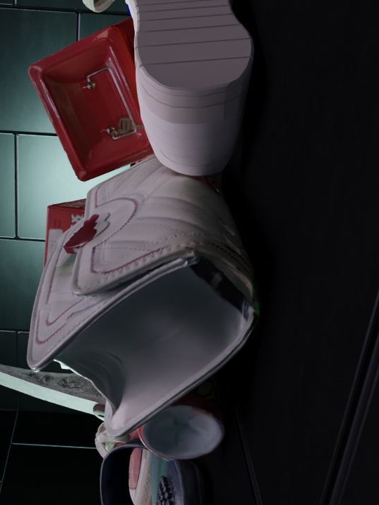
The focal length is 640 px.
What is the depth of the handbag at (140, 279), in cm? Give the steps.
Endpoints: (211, 186), (35, 369)
True span ~ 17.5 cm
Span in the image = sqrt((211 - 35)**2 + (369 - 186)**2) = 254 px
Distance from the camera = focal length * true span / span in the image = 640 * 17.5 / 254 = 44.1 cm
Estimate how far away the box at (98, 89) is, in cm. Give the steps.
Endpoints: (78, 40), (133, 163)
True span ~ 16.5 cm
Span in the image = sqrt((133 - 78)**2 + (163 - 40)**2) = 135 px
Distance from the camera = focal length * true span / span in the image = 640 * 16.5 / 135 = 78.2 cm
